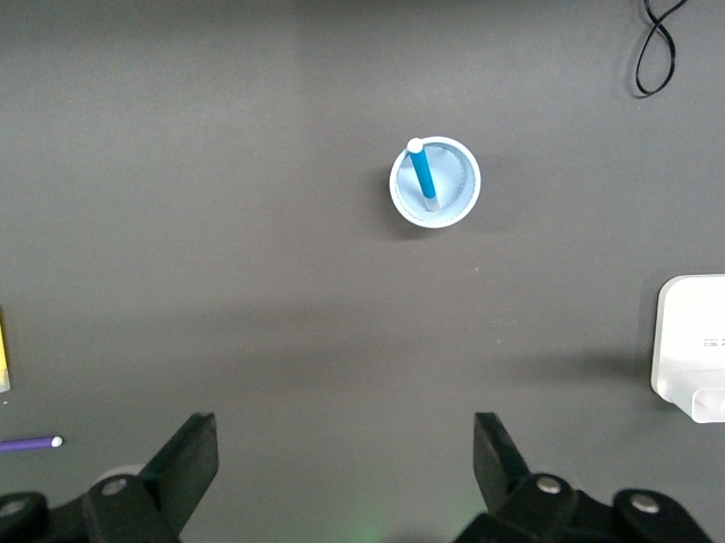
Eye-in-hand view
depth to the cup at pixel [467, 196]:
18.2 inches
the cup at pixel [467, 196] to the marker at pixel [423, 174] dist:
2.0 inches
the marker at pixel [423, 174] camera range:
18.0 inches
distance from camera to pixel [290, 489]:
25.5 inches
